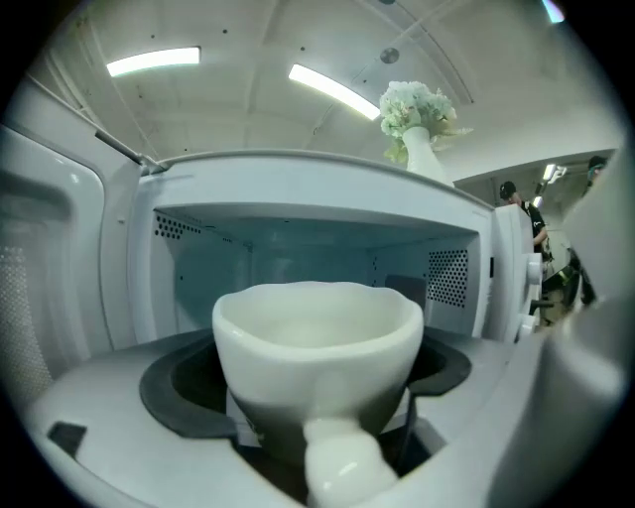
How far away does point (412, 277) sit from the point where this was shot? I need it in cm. About 21.3 cm.
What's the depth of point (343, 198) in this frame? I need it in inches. It's 3.4 in away.
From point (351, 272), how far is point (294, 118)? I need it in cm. 353.8 cm or so.
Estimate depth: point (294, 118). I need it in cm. Around 243.4 cm.
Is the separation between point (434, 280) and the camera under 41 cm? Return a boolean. True
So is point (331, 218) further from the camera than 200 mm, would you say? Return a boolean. False
